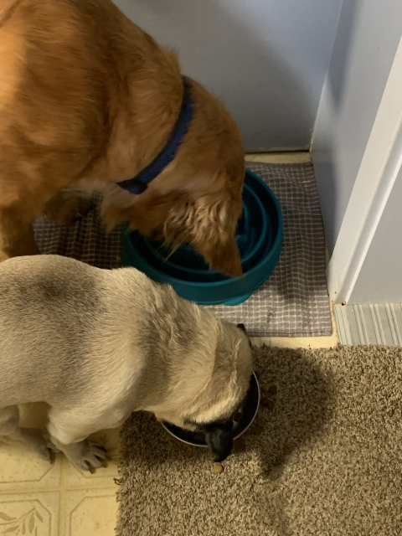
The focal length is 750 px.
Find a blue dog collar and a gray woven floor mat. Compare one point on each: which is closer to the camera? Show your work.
Blue dog collar: pixel (167, 148), depth ≈ 109.9 cm
Gray woven floor mat: pixel (279, 292), depth ≈ 139.6 cm
Comparison: 109.9 < 139.6
Closer to the camera: blue dog collar
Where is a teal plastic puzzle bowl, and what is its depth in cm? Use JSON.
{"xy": [195, 267], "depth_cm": 136.7}
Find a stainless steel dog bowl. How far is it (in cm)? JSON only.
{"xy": [237, 423], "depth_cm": 122.2}
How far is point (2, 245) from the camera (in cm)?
116.4
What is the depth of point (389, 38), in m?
1.09
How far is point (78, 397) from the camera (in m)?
1.03
